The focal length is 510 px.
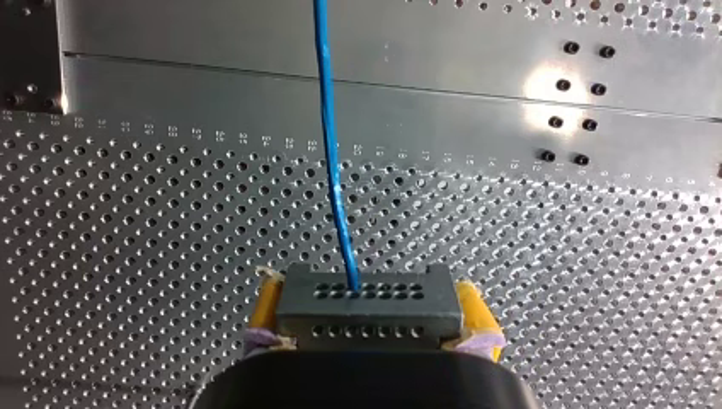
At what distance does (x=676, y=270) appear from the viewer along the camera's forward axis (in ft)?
1.595

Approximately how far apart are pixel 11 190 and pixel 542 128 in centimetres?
47.1

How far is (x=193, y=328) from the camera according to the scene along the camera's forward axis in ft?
1.644

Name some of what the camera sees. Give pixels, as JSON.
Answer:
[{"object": "cable", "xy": [332, 154]}, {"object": "grey connector", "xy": [366, 302]}]

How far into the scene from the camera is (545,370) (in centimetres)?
51.9

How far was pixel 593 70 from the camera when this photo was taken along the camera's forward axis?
429mm

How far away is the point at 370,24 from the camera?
417 millimetres

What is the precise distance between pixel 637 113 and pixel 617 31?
0.072 meters

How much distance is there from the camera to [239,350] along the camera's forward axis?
0.509 metres

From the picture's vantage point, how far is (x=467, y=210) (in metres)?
0.466

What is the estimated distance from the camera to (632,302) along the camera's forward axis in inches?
19.61

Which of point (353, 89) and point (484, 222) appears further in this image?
point (484, 222)

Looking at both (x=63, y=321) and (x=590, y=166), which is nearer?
(x=590, y=166)

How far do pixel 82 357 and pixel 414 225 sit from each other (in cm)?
35.3

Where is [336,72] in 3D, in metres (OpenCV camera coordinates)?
(-0.022, -0.122, 0.428)

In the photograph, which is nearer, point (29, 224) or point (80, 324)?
point (29, 224)

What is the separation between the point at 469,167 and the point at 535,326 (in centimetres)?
17.6

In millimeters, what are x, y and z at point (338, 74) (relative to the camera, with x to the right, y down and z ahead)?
(-21, -121, 428)
